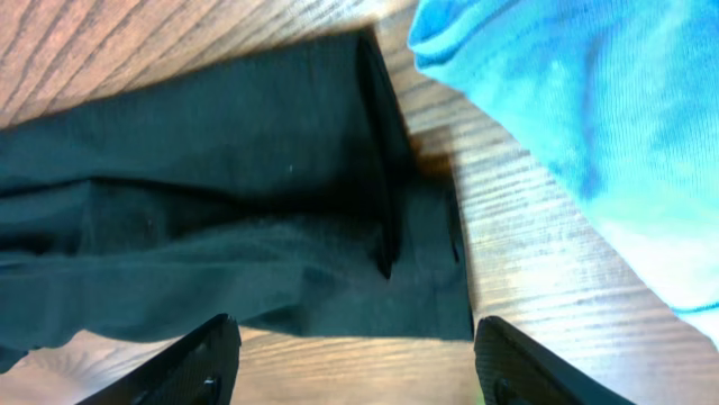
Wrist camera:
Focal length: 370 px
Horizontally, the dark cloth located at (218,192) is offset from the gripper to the left.
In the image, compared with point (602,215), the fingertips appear lower.
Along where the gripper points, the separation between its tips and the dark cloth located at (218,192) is 10.5 cm.
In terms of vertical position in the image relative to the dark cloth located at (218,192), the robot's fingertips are further down.
